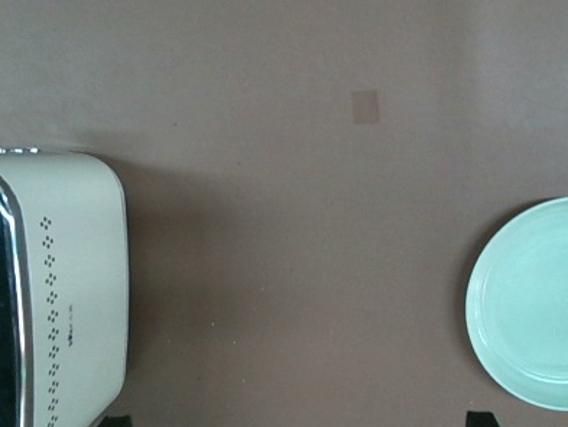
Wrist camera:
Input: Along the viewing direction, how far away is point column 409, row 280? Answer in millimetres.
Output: Approximately 520 mm.
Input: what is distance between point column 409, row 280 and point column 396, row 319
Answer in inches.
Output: Estimated: 1.6 in.
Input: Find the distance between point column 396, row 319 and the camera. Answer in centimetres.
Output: Around 52.6 cm.
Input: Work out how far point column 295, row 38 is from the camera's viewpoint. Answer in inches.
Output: Approximately 20.0 in.
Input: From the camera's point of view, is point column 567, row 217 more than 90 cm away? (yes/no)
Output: No.
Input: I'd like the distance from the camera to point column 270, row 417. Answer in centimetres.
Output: The camera is 55.4 cm from point column 270, row 417.
